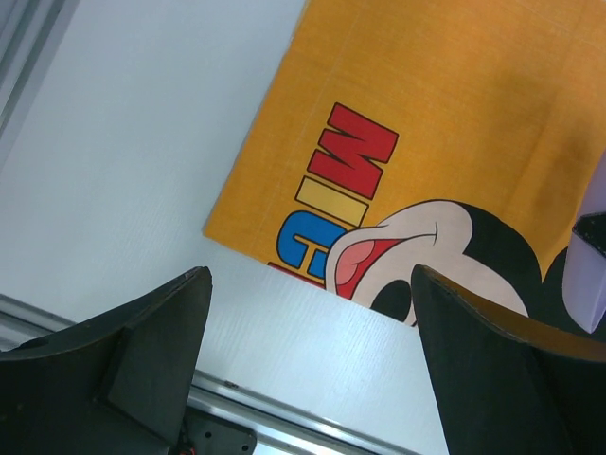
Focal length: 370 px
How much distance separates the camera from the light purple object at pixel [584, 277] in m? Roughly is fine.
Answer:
0.26 metres
